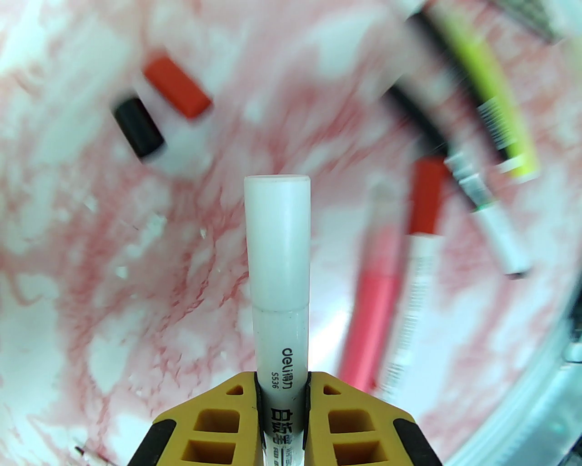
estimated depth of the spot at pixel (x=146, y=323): 13.8 cm
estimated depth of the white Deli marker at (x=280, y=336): 7.1 cm
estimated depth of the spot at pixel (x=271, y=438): 7.8 cm
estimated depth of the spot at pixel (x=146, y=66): 12.7 cm
